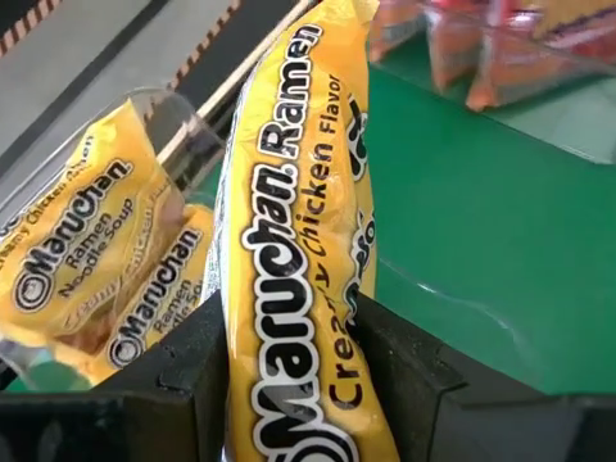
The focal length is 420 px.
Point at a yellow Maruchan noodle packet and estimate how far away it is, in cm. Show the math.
Pixel: (68, 261)
Opposite edges: (15, 341), (147, 137)
Apparent span = √((147 − 15)² + (341 − 137)²) = 243 px
Real span ≈ 13.4 cm
Depth = focal length × real span ÷ apparent span = 420 × 13.4 ÷ 243 = 23.2 cm
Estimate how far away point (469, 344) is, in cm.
26.6
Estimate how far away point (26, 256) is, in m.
0.217
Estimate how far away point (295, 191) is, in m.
0.090
